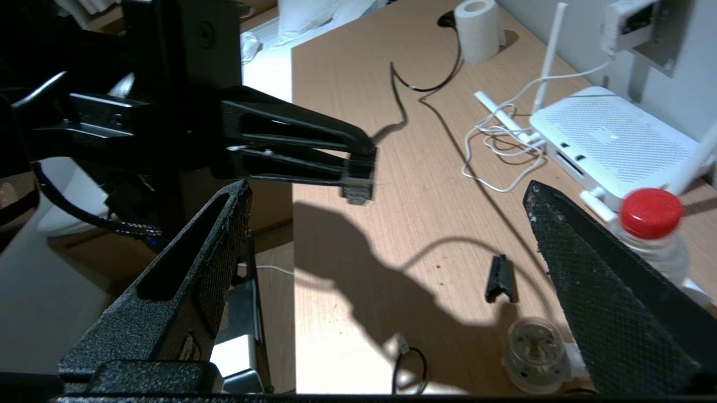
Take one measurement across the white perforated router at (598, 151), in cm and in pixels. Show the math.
Physical size ~ 13.1 cm
Opposite edges: (574, 179), (637, 107)
Size in the image = sqrt((637 - 574)**2 + (179 - 107)**2) = 96 px
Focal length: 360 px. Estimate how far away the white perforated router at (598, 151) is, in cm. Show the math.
Distance from the camera = focal length * physical size / size in the image = 360 * 13.1 / 96 = 49.1 cm
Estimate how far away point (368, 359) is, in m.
0.445
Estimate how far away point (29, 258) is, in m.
1.702
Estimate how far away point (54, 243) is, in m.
1.792
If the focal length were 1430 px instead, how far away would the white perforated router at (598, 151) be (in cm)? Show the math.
Distance from the camera = focal length * physical size / size in the image = 1430 * 13.1 / 96 = 195.1 cm
